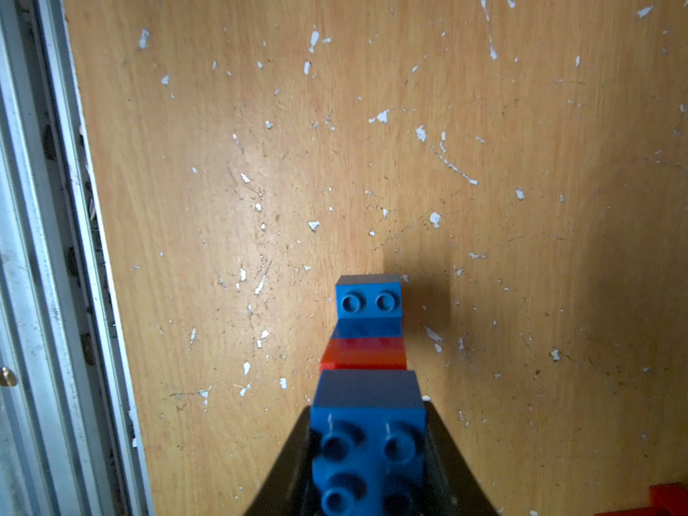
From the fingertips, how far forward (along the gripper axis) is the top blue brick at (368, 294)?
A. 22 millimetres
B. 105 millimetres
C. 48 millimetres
C
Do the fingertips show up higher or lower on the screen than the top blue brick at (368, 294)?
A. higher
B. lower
B
